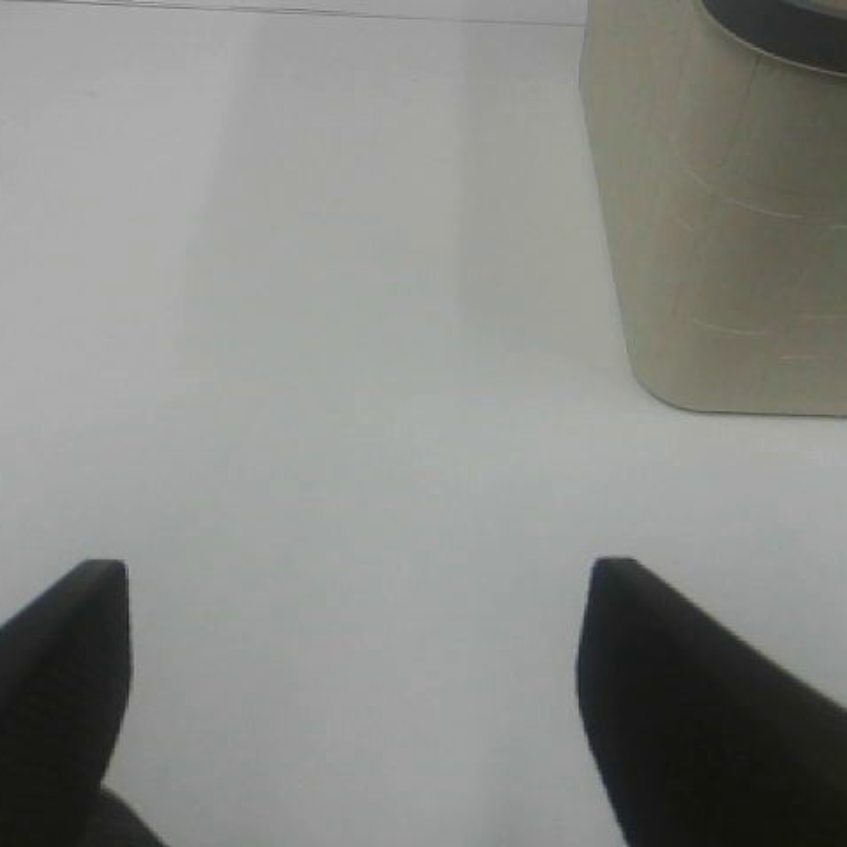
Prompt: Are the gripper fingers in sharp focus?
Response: No, they look blurry

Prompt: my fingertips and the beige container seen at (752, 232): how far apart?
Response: Looks like 28.0 centimeters.

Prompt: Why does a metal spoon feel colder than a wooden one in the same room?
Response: Metal conducts heat away from your hand faster than wood does.

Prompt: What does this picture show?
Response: A plain pale surface with part of a beige bin-like container at the upper right and two dark gripper fingers at the bottom.

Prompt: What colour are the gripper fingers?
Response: Black

